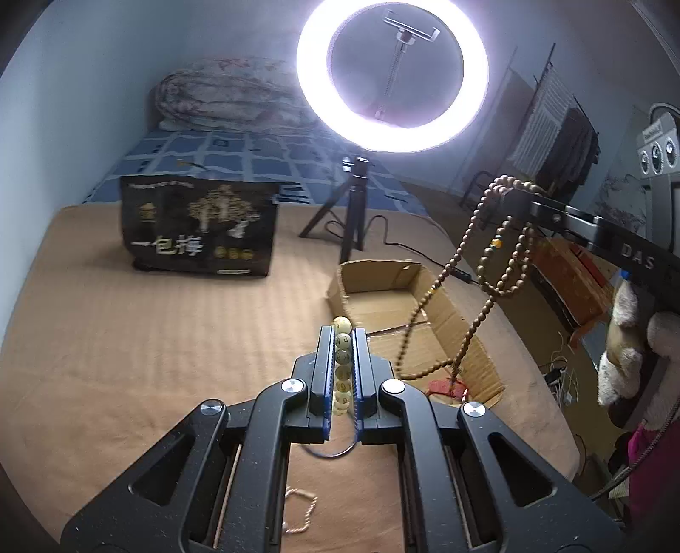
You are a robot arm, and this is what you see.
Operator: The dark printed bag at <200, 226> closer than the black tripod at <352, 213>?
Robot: Yes.
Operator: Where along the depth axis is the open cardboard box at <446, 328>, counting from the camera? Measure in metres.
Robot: About 0.383 m from the camera.
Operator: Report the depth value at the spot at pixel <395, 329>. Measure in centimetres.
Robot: Close to 38.3 cm.
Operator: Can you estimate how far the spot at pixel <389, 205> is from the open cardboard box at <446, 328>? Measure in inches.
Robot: approx 18.0 in
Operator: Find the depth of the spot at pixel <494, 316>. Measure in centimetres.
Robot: I'd say 49.0 cm.
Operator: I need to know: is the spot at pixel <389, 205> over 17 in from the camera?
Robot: Yes.
